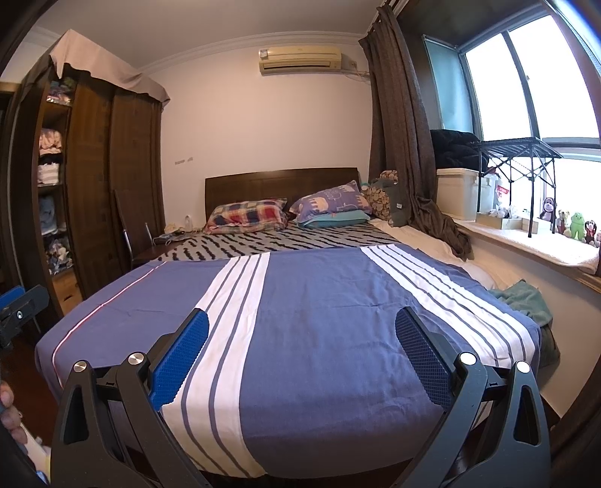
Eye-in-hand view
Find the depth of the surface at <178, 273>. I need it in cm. approx. 93.2 centimeters
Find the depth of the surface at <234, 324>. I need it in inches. approx. 21.1 inches
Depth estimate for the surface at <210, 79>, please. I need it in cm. approx. 184.5 centimeters
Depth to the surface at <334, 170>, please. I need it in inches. approx. 82.4 inches
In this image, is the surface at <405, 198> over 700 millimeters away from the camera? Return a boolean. true
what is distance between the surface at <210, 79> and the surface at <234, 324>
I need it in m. approx. 2.494 meters
